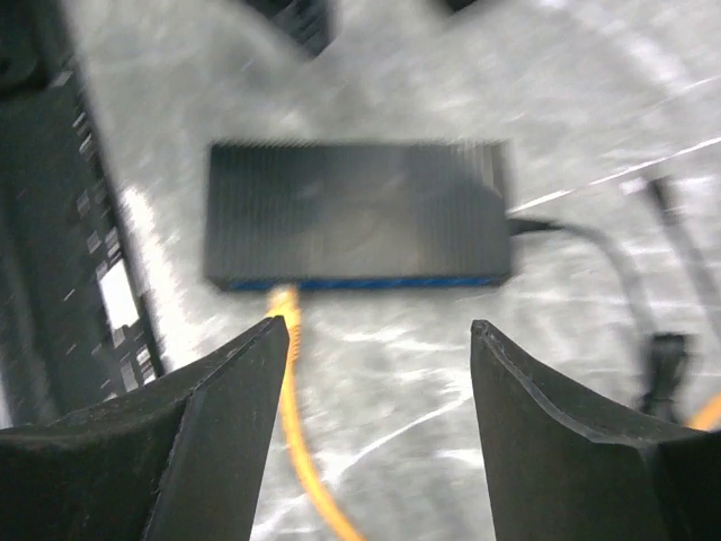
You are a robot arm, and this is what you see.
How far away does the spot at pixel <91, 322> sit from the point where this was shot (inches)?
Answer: Looks like 9.3 in.
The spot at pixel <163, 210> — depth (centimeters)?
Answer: Maybe 24.9 cm.
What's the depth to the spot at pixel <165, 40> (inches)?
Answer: I'd say 10.6 in.
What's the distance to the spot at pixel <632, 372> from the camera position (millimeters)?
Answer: Its depth is about 233 mm.
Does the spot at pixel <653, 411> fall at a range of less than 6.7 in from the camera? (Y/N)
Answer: N
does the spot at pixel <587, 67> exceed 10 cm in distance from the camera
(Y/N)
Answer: Y
